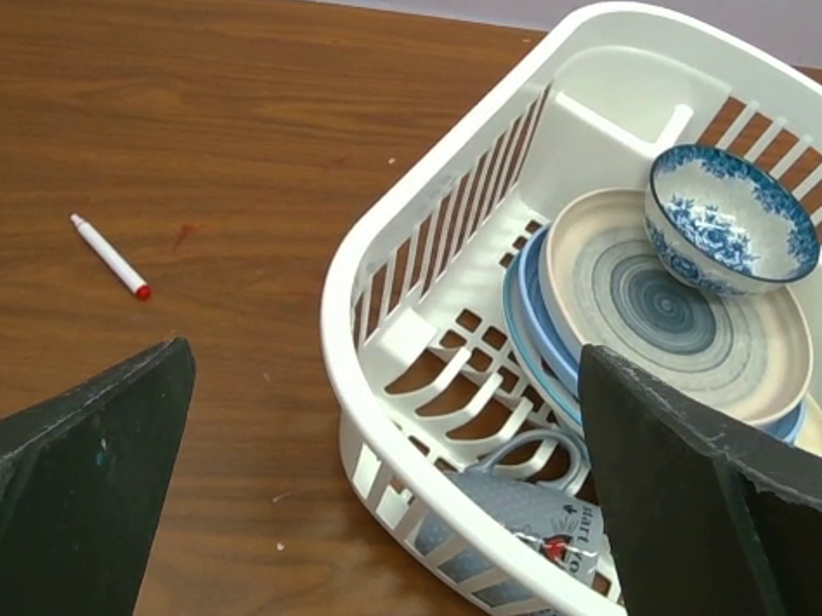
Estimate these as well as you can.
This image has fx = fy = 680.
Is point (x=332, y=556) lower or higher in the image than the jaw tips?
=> lower
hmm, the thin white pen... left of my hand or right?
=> left
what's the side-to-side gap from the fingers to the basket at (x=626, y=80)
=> right 0.165 m
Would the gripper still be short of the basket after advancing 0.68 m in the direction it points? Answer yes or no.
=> no
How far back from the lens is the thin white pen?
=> approx. 0.456 m
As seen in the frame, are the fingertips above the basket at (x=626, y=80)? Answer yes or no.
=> no
